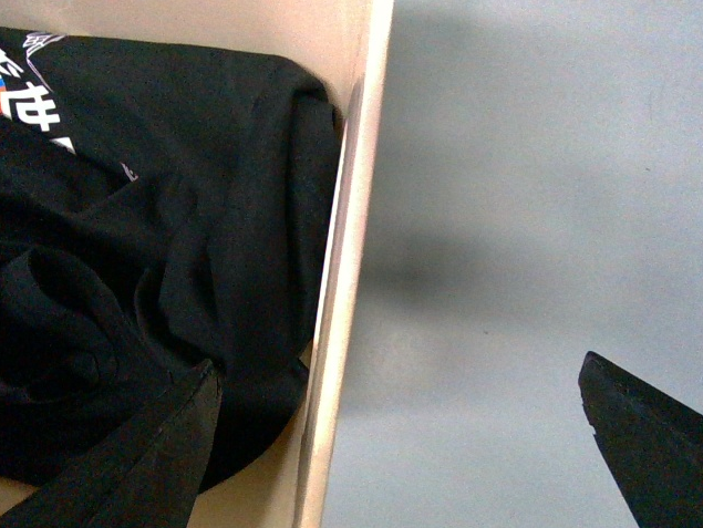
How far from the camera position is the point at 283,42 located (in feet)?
0.745

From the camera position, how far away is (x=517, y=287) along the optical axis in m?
0.305

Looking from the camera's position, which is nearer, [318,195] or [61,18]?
[318,195]

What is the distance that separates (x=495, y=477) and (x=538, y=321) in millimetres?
111

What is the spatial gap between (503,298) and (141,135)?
0.245m

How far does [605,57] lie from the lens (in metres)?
0.314

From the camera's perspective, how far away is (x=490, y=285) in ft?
0.998

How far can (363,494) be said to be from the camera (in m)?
0.295

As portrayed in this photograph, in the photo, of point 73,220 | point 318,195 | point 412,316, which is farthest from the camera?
point 412,316

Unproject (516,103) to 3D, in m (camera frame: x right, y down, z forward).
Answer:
(0.116, -0.113, 0.311)

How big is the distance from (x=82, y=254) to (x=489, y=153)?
263 mm

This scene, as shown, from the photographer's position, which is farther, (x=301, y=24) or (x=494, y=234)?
(x=494, y=234)

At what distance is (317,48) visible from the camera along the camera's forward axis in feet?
0.711

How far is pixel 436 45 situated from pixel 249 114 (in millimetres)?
163

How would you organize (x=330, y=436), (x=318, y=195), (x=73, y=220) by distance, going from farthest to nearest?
(x=73, y=220), (x=318, y=195), (x=330, y=436)

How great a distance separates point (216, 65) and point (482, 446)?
0.946 ft

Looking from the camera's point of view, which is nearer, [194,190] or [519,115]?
[194,190]

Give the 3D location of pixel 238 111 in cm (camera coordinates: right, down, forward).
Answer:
(-5.7, -7.7, 22.3)

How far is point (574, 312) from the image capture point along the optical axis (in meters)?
0.305

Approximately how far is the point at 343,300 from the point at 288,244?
0.127 meters

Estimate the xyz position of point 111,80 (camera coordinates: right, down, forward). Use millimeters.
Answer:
(-124, -95, 227)

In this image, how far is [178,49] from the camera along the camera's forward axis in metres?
0.236

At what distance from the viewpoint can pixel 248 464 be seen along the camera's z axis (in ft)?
0.720
